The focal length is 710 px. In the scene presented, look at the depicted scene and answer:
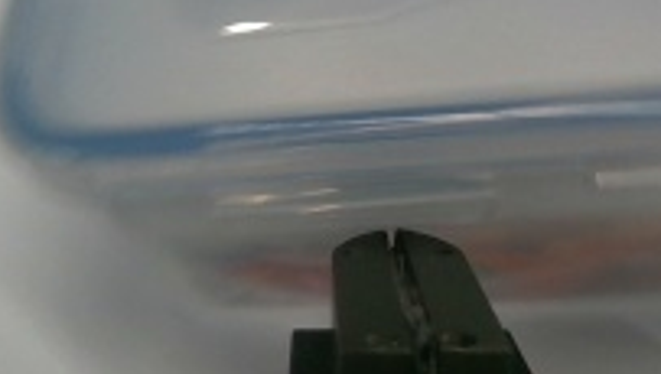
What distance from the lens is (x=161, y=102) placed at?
0.626 feet

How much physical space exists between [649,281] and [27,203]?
146 mm

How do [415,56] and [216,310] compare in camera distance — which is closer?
[216,310]

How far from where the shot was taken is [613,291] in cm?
14.3

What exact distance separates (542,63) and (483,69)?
15mm

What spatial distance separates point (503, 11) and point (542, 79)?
2.5cm

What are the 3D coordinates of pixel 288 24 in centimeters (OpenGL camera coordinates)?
(-1.2, 4.5, -20.1)

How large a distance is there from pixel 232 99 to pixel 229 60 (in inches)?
0.53

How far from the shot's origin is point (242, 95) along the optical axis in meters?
0.190

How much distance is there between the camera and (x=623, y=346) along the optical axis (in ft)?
0.457

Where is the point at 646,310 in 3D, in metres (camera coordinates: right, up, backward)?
(0.064, -0.025, -0.141)

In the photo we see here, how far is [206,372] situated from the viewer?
5.87 inches

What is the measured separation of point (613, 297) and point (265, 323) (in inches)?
2.87

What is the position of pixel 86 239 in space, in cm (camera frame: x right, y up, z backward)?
(-5.9, -1.3, -17.0)

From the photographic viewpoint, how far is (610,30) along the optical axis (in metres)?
0.187

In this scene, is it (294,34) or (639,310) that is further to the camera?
(294,34)

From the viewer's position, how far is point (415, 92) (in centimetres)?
18.5

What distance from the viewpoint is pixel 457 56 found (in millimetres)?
189

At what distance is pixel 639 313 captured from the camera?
0.462 feet

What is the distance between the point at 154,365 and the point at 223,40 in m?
0.094
